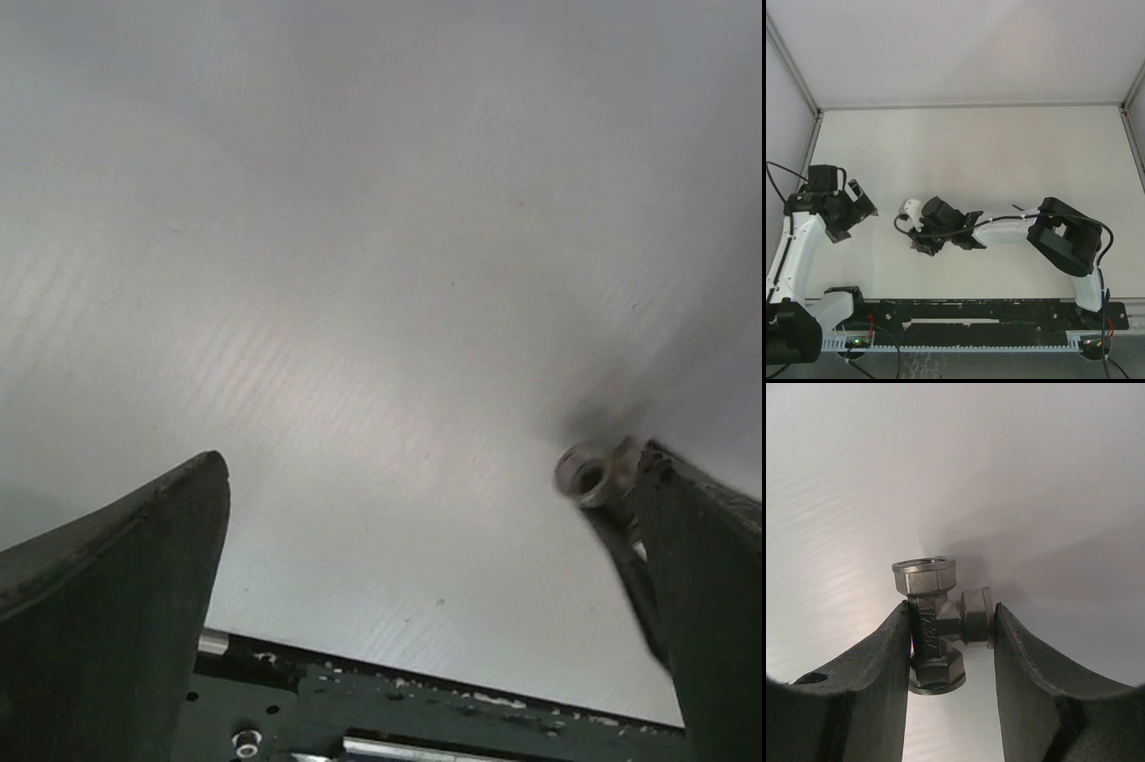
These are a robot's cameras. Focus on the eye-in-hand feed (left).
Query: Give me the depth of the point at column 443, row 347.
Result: 263 mm.
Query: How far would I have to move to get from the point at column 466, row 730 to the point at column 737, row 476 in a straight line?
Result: 208 mm.
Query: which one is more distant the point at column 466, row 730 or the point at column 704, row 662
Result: The point at column 466, row 730.
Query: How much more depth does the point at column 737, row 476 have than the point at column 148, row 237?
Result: 113 mm.
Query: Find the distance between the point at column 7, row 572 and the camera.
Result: 88 mm.
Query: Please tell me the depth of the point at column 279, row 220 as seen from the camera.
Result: 227 mm.
